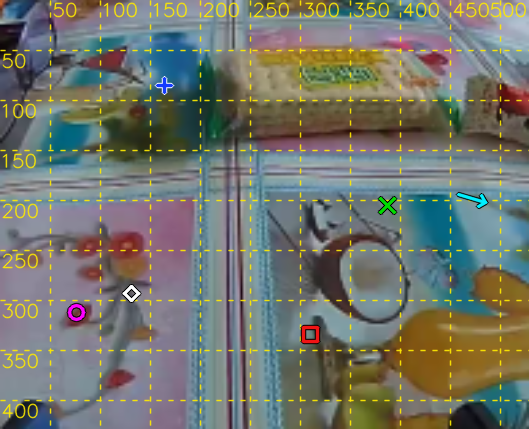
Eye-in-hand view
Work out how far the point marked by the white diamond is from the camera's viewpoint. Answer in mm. around 136 mm
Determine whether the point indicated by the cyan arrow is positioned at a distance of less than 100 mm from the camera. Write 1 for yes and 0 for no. 0
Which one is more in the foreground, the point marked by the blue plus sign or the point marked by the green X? the point marked by the green X
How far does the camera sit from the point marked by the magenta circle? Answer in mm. around 131 mm
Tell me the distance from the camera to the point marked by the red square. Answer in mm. around 128 mm
